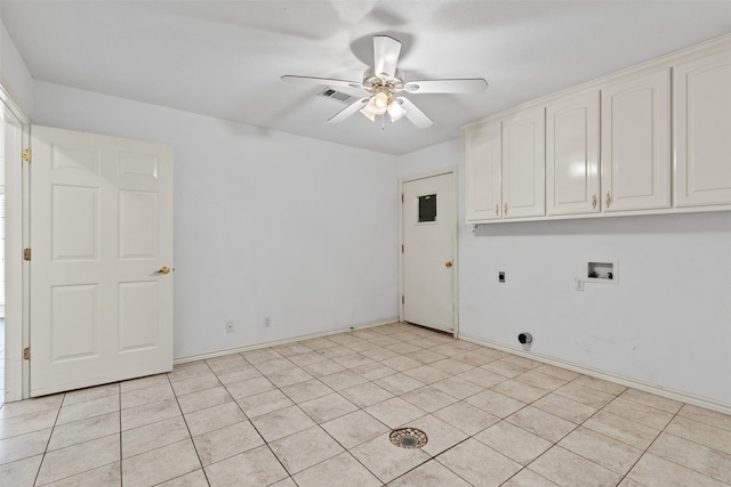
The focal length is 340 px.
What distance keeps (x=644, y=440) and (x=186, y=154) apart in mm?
4247

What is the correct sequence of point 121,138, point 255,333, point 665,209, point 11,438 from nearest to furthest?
point 11,438 < point 665,209 < point 121,138 < point 255,333

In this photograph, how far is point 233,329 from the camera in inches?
143

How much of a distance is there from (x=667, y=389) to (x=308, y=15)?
3639mm

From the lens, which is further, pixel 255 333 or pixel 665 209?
pixel 255 333

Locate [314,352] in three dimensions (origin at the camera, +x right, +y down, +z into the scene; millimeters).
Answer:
(-548, 1182, 3666)

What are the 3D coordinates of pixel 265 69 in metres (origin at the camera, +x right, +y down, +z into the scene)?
(-0.75, -1.31, 2.55)

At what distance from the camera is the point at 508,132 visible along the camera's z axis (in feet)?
11.1

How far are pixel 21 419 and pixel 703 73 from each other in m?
5.10

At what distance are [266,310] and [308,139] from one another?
2112mm

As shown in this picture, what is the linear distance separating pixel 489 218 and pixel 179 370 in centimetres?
338

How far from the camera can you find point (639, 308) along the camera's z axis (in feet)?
9.02

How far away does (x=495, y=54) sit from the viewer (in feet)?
7.77

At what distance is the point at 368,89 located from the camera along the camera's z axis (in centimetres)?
231

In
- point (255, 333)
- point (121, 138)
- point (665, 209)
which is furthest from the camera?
point (255, 333)

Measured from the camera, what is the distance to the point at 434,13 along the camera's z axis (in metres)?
1.93

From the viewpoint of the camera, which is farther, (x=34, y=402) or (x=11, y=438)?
(x=34, y=402)

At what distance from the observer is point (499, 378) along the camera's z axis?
2988 mm

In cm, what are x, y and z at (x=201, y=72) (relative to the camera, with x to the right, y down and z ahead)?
(-126, -132, 262)

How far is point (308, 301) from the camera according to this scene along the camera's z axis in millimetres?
4188

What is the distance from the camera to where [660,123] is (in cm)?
244

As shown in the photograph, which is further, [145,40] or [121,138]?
[121,138]

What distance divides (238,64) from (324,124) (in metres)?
1.34
